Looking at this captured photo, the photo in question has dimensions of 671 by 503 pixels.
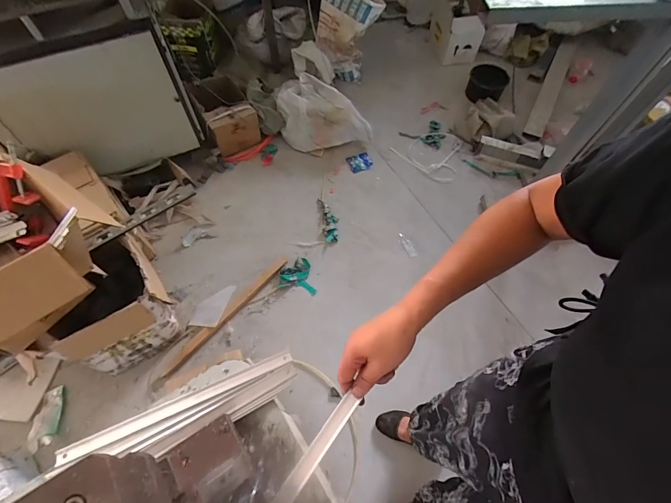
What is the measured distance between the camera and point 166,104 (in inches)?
60.80

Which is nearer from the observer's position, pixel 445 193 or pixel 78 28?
pixel 78 28

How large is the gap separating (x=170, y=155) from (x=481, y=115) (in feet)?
5.32

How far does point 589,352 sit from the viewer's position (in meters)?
0.26

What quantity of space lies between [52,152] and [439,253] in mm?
1745

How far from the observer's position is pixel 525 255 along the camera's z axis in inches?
16.77

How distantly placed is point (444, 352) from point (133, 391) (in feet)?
4.20

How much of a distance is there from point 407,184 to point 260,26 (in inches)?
50.85

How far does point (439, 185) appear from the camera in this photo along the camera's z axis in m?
1.83

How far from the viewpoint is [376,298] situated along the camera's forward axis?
62.43 inches

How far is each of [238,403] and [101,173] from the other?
5.267ft

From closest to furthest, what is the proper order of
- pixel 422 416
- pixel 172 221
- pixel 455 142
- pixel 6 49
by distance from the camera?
1. pixel 422 416
2. pixel 6 49
3. pixel 172 221
4. pixel 455 142

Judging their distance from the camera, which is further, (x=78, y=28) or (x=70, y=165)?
(x=70, y=165)

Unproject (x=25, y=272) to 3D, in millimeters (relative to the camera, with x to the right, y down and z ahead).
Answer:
(-750, 50, 843)

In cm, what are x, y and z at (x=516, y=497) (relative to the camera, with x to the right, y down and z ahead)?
(21.7, 29.5, 41.7)

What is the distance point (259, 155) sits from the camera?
200.2cm

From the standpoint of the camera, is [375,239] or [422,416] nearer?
[422,416]

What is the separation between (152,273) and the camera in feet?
4.03

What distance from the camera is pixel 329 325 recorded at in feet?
4.93

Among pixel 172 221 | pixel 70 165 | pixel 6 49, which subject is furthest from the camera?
pixel 172 221

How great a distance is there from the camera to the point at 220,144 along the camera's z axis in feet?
6.11

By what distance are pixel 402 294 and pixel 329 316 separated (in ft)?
1.16

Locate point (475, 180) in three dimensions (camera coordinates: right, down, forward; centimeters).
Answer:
(70.5, -35.6, 175.3)
